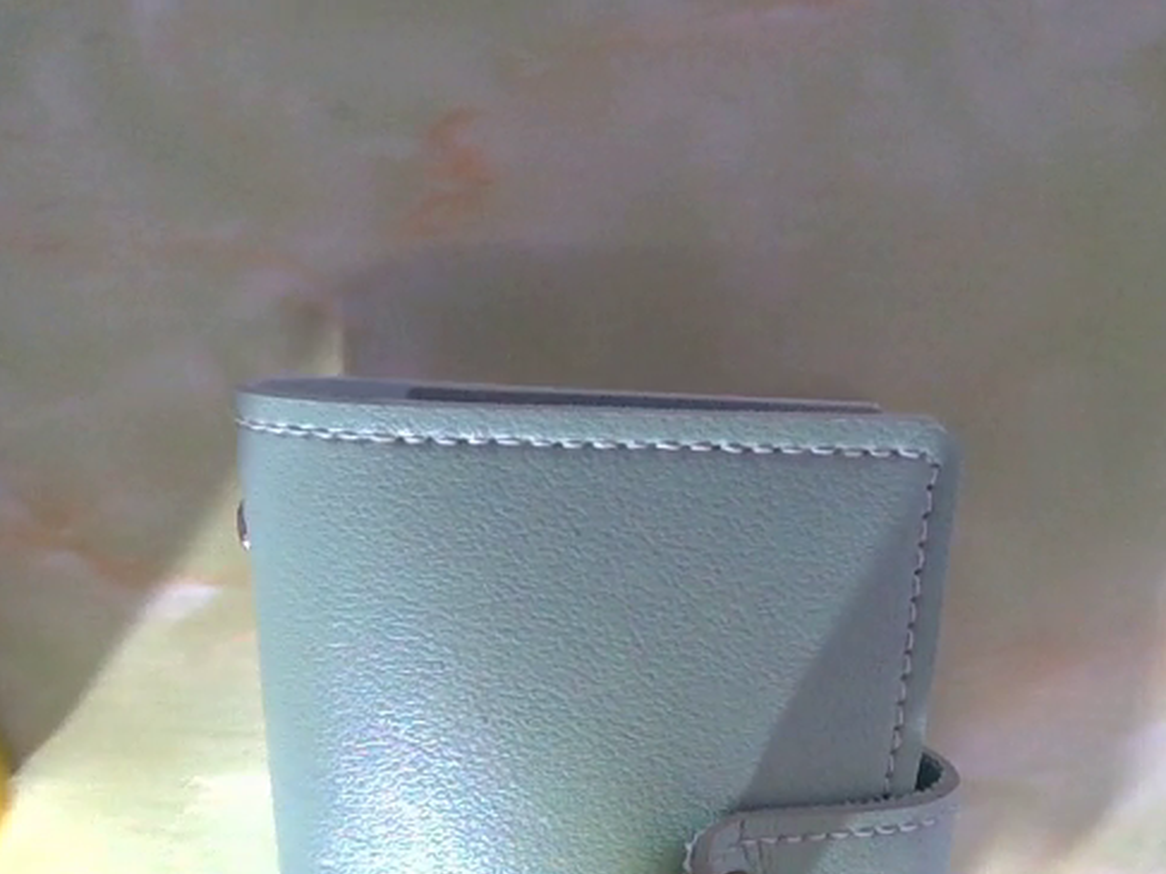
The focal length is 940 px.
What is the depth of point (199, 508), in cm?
11.4
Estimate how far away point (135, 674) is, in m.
0.12
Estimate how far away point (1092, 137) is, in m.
0.10
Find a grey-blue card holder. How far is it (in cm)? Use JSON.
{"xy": [594, 647], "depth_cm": 9.4}
